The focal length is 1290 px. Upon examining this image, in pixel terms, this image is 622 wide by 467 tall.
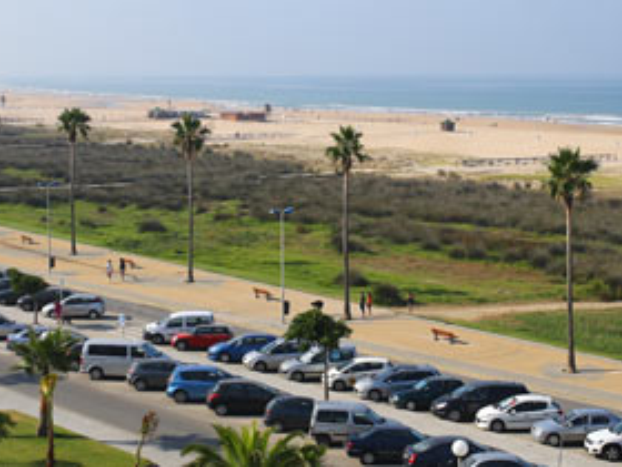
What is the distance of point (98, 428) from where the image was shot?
3784 cm

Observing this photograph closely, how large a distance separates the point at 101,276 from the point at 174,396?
98.0 ft

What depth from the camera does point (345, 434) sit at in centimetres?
3617

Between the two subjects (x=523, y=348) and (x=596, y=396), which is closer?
(x=596, y=396)

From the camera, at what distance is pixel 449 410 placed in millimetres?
39511

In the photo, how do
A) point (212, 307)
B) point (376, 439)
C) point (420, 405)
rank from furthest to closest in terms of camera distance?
point (212, 307)
point (420, 405)
point (376, 439)

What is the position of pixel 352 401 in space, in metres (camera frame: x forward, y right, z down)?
(41.32, 1.32, 5.39)

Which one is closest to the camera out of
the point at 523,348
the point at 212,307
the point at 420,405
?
the point at 420,405

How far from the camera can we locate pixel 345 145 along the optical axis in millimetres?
58261

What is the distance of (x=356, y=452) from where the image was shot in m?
34.4

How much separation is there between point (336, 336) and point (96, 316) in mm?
19826

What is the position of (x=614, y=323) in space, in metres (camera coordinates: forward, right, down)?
(58.35, 13.84, 4.11)

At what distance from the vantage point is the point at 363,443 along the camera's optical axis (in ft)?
113

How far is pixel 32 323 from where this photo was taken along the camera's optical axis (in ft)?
183

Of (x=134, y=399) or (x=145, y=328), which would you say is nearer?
(x=134, y=399)

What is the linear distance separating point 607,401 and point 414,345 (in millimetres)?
11057

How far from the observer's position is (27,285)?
57103mm

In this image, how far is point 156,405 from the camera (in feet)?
134

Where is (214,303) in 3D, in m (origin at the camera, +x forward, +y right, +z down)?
(62.17, -4.65, 3.37)

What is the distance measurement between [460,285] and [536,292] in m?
4.43

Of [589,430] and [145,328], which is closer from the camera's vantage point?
[589,430]

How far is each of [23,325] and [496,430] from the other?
22778mm

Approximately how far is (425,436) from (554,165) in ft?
53.4
